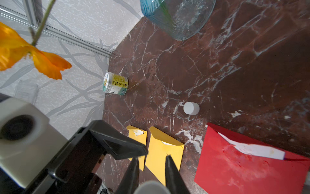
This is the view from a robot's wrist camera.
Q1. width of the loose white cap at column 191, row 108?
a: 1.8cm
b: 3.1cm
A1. b

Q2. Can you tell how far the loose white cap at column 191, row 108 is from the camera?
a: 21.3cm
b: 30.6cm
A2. a

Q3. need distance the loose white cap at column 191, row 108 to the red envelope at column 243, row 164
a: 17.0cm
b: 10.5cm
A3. b

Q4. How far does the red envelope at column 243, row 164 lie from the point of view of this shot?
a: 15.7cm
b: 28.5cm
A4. a

